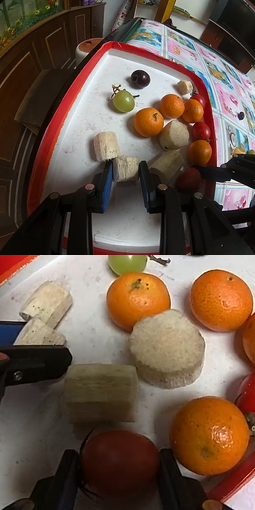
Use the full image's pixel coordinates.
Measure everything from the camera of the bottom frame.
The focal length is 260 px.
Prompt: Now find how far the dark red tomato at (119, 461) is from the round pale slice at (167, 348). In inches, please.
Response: 2.1

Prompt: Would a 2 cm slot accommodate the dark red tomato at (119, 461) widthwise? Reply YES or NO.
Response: NO

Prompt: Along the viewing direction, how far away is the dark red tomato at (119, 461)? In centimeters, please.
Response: 10.1

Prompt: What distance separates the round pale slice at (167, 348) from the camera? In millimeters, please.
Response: 113

